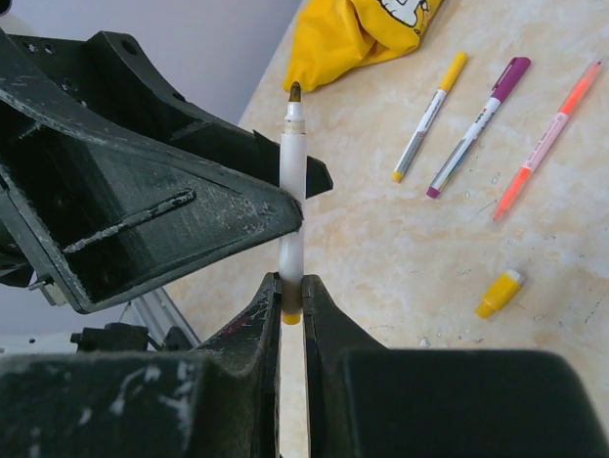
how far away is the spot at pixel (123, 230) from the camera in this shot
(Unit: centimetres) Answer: I'd estimate 13.0 centimetres.
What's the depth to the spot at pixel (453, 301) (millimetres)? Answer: I'd estimate 299 millimetres.
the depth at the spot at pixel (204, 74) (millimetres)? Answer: 702 millimetres, roughly.
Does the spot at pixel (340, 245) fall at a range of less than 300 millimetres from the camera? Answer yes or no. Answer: No
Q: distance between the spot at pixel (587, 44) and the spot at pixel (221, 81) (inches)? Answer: It's about 22.9 inches.
